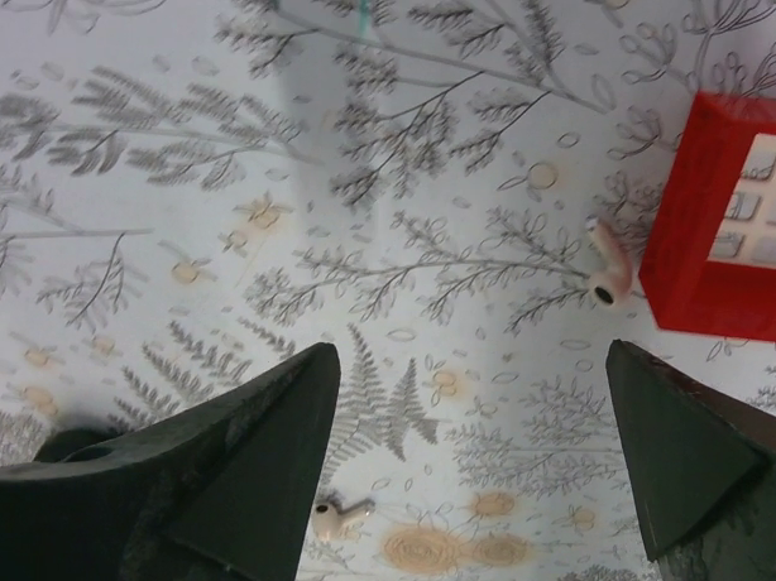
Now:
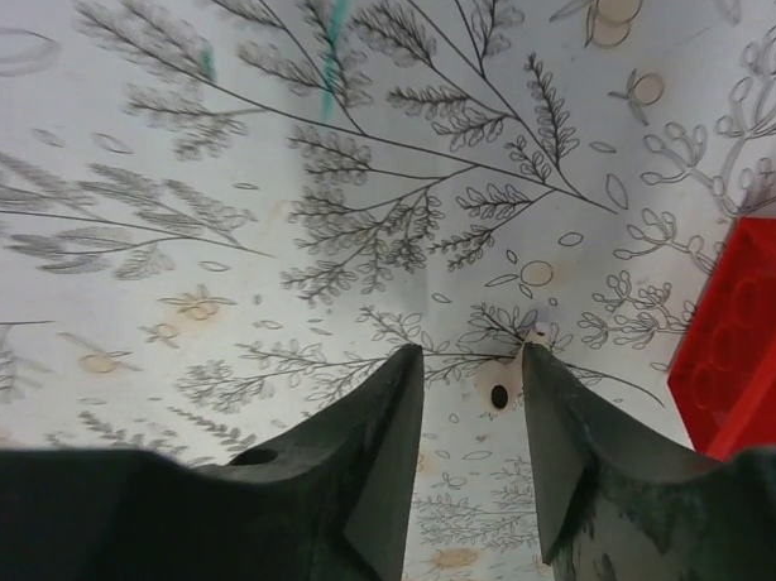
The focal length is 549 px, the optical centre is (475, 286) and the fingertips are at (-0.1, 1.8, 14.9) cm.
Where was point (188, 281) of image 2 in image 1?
[256, 189]
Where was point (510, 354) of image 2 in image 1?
[526, 261]
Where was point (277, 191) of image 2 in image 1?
[325, 103]
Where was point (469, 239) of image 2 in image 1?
[481, 142]
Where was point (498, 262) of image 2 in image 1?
[507, 165]
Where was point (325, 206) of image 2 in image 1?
[362, 115]
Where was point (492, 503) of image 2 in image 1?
[523, 436]
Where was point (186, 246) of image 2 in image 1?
[255, 157]
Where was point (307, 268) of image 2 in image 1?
[349, 174]
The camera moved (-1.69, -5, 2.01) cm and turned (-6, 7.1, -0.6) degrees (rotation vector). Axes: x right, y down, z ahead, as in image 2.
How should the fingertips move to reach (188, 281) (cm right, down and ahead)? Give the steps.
Same point in image 1: (256, 189)
Lens distortion: small
Corrected for the turn = (256, 189) rotated by (6, -7.1, 0.6) degrees = (167, 117)
Shift in y = 117 - 281 = -164 px
Pixels from centre = 117 - 286 = -169 px
Depth = (focal length * move down - pixels from centre * move ahead) / shift = (549 * (-5) - (-169) * 2.01) / (-164) = (-2745 - (-339.69)) / (-164) = -2405.31 / (-164) = 14.7 cm
Right of the camera = (x - centre x) * depth / focal length = (188 - 475) * 14.7 / 549 = -7.7 cm
Down from the camera = (y - centre y) * depth / focal length = (281 - 286) * 14.7 / 549 = -0.1 cm
Offset = (right, down, depth) - fingertips = (-7.7, -0.1, 14.7) - (-0.1, 1.8, 14.9) = (-7.6, -1.9, -0.2) cm
Is that point where the fingertips would close? no
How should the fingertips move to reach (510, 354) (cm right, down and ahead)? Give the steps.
Same point in image 1: (526, 261)
Lens distortion: small
Corrected for the turn = (526, 261) rotated by (6, -7.1, 0.6) degrees = (458, 203)
Shift in y = 203 - 354 = -151 px
Pixels from centre = 203 - 286 = -83 px
Depth = (focal length * move down - pixels from centre * move ahead) / shift = (549 * (-5) - (-83) * 2.01) / (-151) = (-2745 - (-166.83)) / (-151) = -2578.17 / (-151) = 17.1 cm
Right of the camera = (x - centre x) * depth / focal length = (510 - 475) * 17.1 / 549 = 1.1 cm
Down from the camera = (y - centre y) * depth / focal length = (354 - 286) * 17.1 / 549 = 2.1 cm
Offset = (right, down, depth) - fingertips = (1.1, 2.1, 17.1) - (-0.1, 1.8, 14.9) = (1.2, 0.3, 2.2) cm
Is that point where the fingertips would close? maybe
